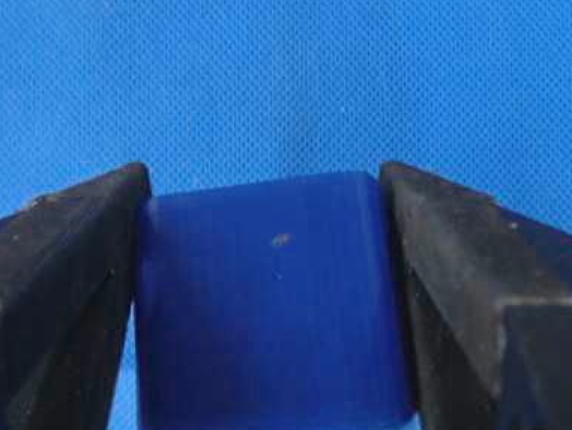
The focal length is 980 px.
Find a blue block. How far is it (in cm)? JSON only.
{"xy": [269, 333], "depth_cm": 12.4}
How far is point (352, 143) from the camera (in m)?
0.227
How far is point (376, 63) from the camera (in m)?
0.229
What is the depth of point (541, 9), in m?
0.231
